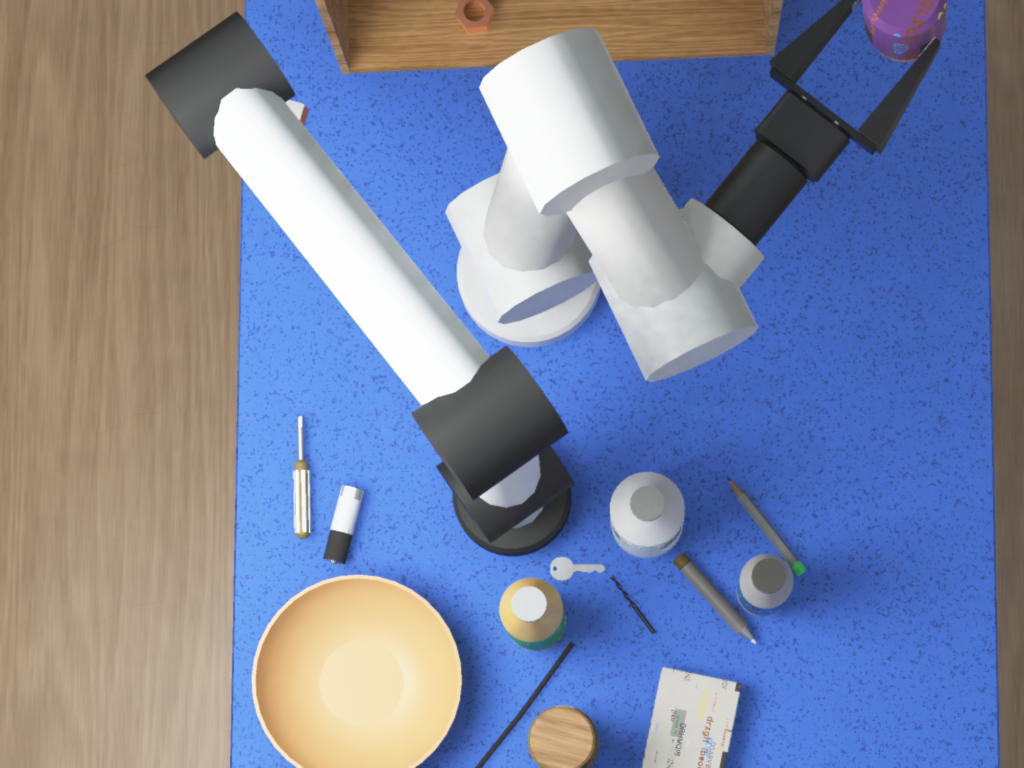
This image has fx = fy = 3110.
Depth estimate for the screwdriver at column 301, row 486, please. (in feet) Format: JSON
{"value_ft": 9.4}
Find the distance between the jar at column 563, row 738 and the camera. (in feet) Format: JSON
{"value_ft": 8.9}
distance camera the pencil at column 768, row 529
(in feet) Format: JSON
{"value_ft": 9.3}
